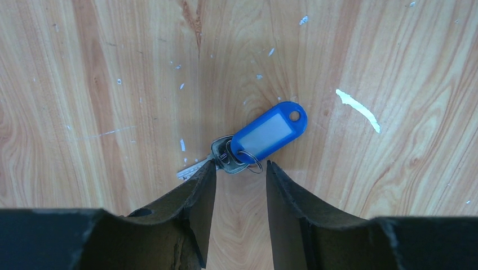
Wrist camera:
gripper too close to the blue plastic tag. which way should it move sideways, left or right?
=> left
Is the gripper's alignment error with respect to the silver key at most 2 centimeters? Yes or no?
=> Yes
